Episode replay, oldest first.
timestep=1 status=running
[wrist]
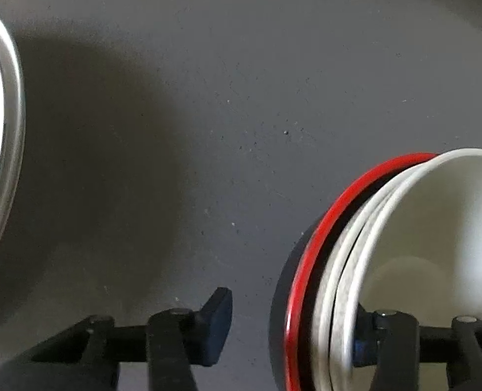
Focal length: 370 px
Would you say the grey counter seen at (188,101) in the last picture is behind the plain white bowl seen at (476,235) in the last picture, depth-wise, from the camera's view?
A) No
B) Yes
B) Yes
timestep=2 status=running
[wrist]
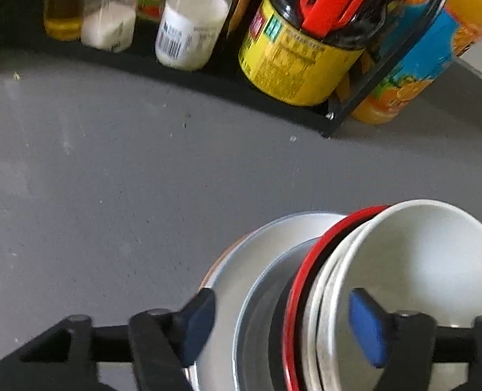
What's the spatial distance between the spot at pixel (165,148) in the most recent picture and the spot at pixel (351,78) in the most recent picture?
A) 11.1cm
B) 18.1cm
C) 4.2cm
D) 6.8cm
B) 18.1cm
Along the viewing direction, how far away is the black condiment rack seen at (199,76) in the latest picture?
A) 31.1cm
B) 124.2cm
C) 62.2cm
A) 31.1cm
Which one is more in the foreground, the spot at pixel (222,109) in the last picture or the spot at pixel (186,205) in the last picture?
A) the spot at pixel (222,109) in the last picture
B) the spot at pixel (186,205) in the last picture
B) the spot at pixel (186,205) in the last picture
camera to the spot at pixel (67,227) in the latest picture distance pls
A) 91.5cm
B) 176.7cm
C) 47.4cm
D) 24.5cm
D) 24.5cm
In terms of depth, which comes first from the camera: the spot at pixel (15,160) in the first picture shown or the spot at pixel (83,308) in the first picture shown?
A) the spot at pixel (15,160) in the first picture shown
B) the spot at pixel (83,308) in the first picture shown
A) the spot at pixel (15,160) in the first picture shown
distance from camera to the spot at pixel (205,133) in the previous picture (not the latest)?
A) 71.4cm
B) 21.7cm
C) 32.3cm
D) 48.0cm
B) 21.7cm
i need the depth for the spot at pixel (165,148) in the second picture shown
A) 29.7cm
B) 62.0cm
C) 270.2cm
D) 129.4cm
A) 29.7cm
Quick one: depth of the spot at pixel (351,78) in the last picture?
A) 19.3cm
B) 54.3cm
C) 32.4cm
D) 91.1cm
C) 32.4cm
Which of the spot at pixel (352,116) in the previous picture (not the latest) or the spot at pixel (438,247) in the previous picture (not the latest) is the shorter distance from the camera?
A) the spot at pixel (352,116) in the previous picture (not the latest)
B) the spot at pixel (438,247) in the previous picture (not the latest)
B) the spot at pixel (438,247) in the previous picture (not the latest)
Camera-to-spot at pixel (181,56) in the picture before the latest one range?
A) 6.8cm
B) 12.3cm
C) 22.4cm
C) 22.4cm
